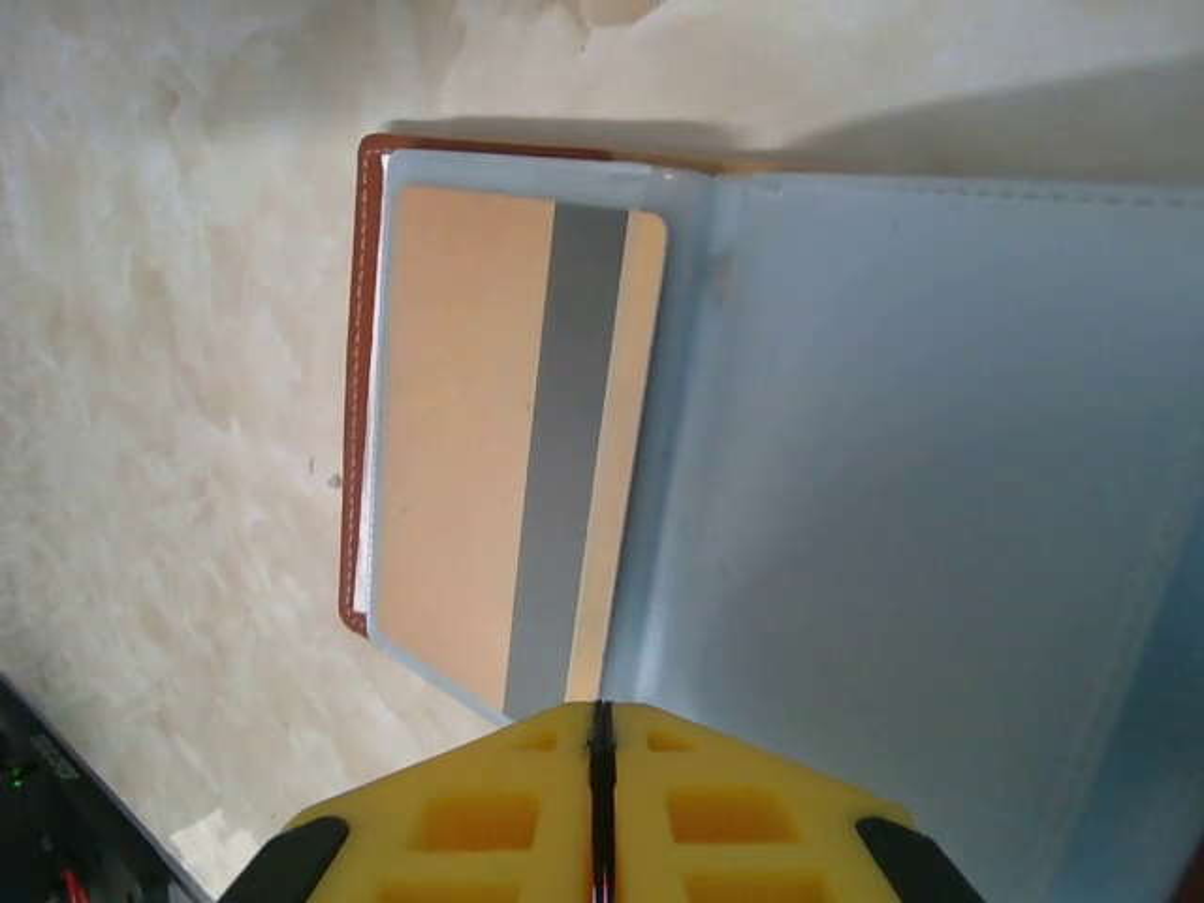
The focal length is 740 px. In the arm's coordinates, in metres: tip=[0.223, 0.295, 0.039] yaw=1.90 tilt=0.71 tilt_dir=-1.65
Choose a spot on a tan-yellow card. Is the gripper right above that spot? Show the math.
Tan-yellow card: at (461, 435)
Where the gripper would land: (680, 686)
Gap right in the image ≈ -0.043 m
Gap up in the image ≈ 0.033 m
Image right, in the arm's axes = (cos(yaw), sin(yaw)) = (cos(1.90), sin(1.90)) = (-0.323, 0.946)
Image up, in the arm's axes = (-sin(yaw), cos(yaw)) = (-0.946, -0.323)
Move = gap right × image right + gap up × image up = -0.043 × (-0.323, 0.946) + 0.033 × (-0.946, -0.323) = (-0.017, -0.051) m
Goal = tip + move = (0.223, 0.295) + (-0.017, -0.051) = (0.206, 0.244) m
Distance to move = √((-0.017)² + (-0.051)²) = 0.054 m
Lined up (within 0.02 m)? 0.054 ≥ 0.02, so no
